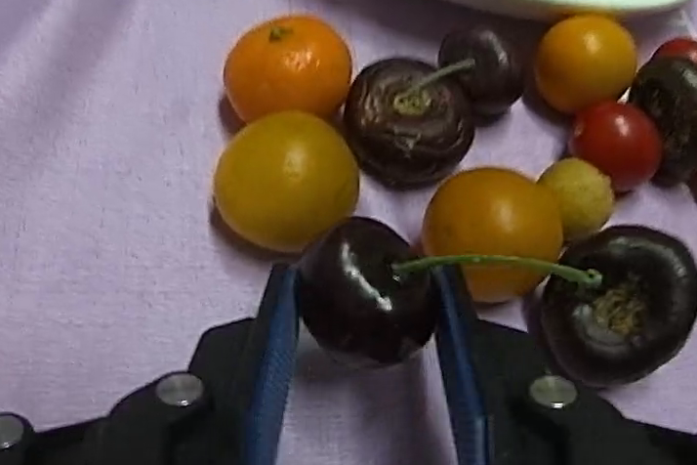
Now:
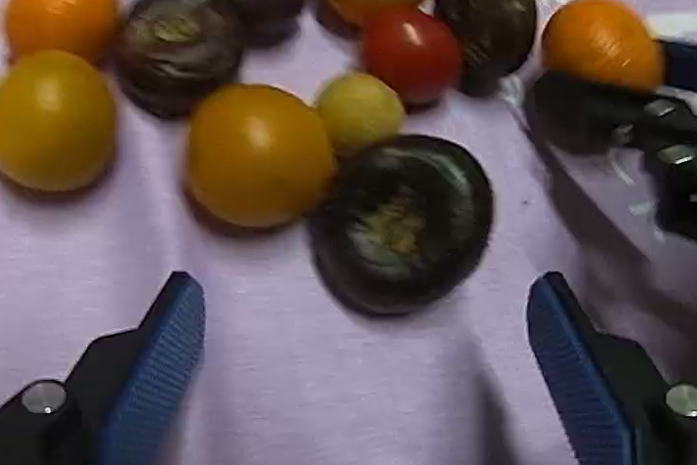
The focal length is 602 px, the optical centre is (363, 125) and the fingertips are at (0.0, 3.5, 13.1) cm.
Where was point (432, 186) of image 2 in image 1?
[657, 275]
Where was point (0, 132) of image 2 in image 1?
[238, 189]
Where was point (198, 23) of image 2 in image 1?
[433, 100]
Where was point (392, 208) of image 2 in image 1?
[617, 292]
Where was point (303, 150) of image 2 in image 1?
[542, 234]
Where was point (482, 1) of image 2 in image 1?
[685, 101]
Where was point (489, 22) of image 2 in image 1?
[689, 121]
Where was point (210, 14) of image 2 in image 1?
[443, 91]
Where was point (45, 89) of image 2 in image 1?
[292, 150]
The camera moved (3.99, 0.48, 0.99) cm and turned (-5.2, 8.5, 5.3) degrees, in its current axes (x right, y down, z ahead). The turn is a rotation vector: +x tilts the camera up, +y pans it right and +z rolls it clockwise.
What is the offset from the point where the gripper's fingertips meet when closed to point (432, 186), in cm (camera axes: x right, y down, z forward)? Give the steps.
Same point in image 1: (657, 275)
Lens distortion: too large to triangulate
Depth by eye ≈ 14.0 cm
Right of the camera = (x − centre x) × depth ÷ focal length = (432 − 363) × 14.0 ÷ 602 = 1.6 cm
Down from the camera = (y − centre y) × depth ÷ focal length = (186 − 125) × 14.0 ÷ 602 = 1.4 cm
Offset = (right, down, depth) − fingertips = (1.6, 1.4, 14.0) − (0.0, 3.5, 13.1) = (1.6, -2.1, 0.9) cm
Would closing now pinch that exact spot? maybe
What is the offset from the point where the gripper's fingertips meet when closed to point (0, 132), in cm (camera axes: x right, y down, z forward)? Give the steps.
Same point in image 1: (238, 189)
Lens distortion: too large to triangulate
Depth by eye ≈ 12.8 cm
Right of the camera ≈ -8.9 cm
Down from the camera ≈ 0.2 cm
Offset = (right, down, depth) − fingertips = (-8.9, 0.2, 12.8) − (0.0, 3.5, 13.1) = (-8.9, -3.3, -0.3) cm
Would closing now pinch that exact spot? no
